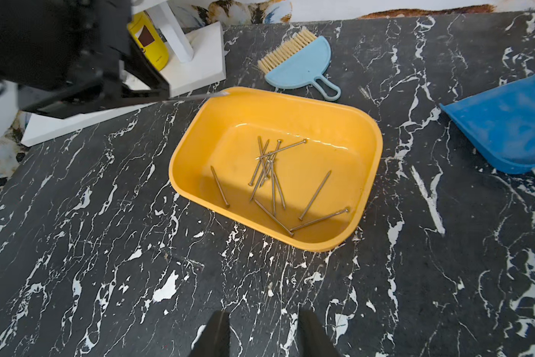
Required end-effector translation to the dark blue dustpan, in centimetres? A rough figure will do. Number only. Use signs: + is right and up and forward.
Answer:
[+31, +1, +23]
